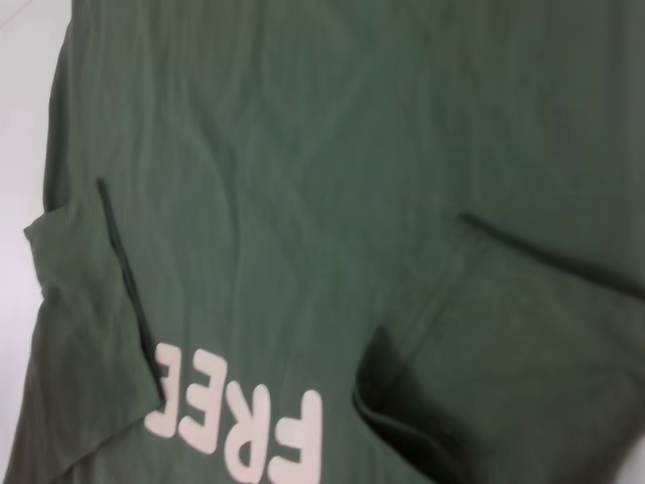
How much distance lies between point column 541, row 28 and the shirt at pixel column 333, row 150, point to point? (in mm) The distance is about 108mm.
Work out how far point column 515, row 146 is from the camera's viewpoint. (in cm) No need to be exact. It's roughly 23cm from the lens.
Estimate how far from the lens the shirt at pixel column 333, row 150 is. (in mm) The camera is 295mm from the shirt at pixel column 333, row 150.
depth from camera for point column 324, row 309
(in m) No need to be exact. The depth is 0.29m.
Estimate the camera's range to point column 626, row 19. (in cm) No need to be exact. That's 21cm.
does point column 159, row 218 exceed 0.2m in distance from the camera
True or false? true
